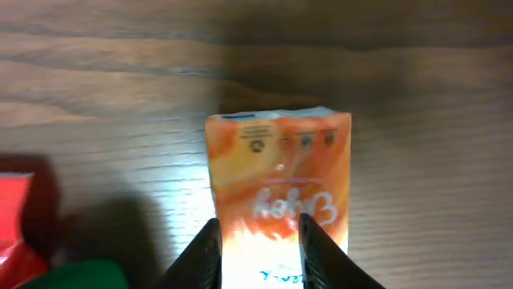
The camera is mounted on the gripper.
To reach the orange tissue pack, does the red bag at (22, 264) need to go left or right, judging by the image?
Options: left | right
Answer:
right
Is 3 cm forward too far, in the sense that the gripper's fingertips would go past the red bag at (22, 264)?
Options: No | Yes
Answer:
Yes
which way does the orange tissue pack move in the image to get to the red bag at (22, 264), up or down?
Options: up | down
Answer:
down
